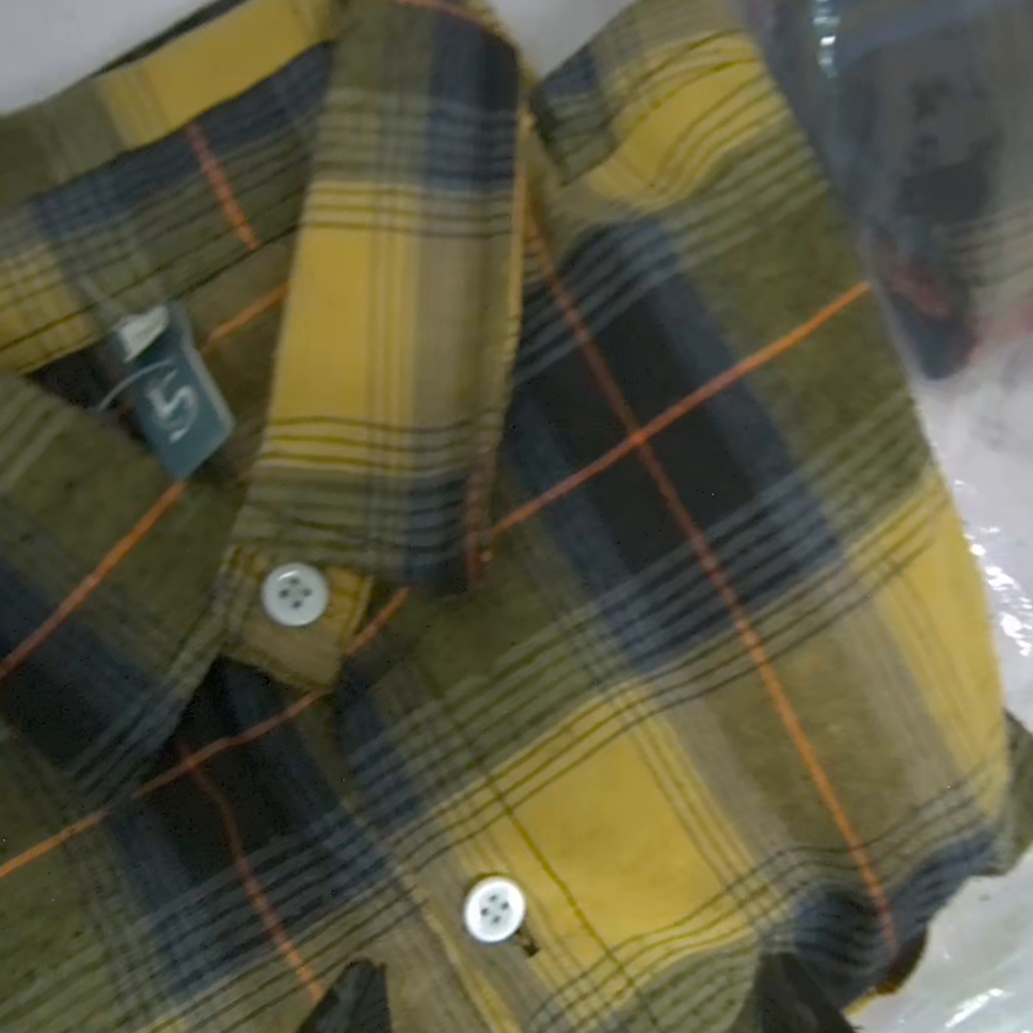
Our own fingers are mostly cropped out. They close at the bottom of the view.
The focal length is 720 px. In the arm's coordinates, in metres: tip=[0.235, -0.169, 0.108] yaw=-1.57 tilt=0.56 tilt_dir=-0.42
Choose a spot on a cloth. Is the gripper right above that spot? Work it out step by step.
Cloth: pixel (1, 822)
Going straight down, the gripper lands at: (512, 868)
Error right in the image ~ -0.096 m
Error up in the image ~ 0.011 m
Image right, in the arm's axes = (cos(yaw), sin(yaw)) = (cos(-1.57), sin(-1.57)) = (0.001, -1.000)
Image up, in the arm's axes = (-sin(yaw), cos(yaw)) = (1.000, 0.001)
Move = error right * image right + error up * image up = -0.096 * (0.001, -1.000) + 0.011 * (1.000, 0.001) = (0.011, 0.096) m
Target = tip + move = (0.235, -0.169) + (0.011, 0.096) = (0.246, -0.073) m
Length of the move = sqrt(0.011**2 + 0.096**2) = 0.097 m
Lined up (within 0.02 m)? 0.097 >= 0.02, so no
